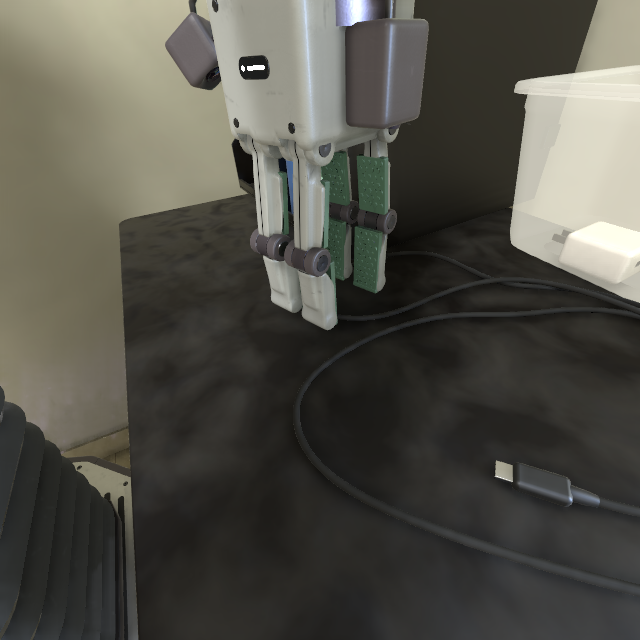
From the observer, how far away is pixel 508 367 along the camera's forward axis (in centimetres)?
20.2

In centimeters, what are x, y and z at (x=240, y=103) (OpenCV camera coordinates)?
(-3.6, -9.9, 15.7)

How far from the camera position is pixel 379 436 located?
0.172m

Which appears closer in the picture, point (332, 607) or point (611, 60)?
point (332, 607)

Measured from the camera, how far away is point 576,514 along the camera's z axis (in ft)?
0.455

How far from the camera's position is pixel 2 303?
25.99 inches

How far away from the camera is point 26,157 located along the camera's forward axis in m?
0.565

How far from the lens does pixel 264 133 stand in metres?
0.157

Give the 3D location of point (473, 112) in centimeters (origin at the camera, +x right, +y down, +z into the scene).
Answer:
(13.3, -18.0, 29.8)

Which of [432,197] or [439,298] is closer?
[439,298]

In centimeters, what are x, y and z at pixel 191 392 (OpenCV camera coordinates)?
(-7.6, 4.3, 20.2)

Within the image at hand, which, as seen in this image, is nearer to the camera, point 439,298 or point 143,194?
point 439,298

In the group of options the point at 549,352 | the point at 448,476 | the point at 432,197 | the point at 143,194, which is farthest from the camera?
the point at 143,194

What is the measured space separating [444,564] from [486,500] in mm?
33

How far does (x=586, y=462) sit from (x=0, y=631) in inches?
17.89

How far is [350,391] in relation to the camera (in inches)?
7.70

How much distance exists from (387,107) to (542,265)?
0.223 metres

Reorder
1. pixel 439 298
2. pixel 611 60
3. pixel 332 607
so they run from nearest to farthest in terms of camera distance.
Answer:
pixel 332 607 < pixel 439 298 < pixel 611 60

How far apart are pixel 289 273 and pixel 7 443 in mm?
392

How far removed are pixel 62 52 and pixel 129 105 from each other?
101 millimetres

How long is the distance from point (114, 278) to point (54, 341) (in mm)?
193

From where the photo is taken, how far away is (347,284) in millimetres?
285

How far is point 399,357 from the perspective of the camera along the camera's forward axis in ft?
0.704
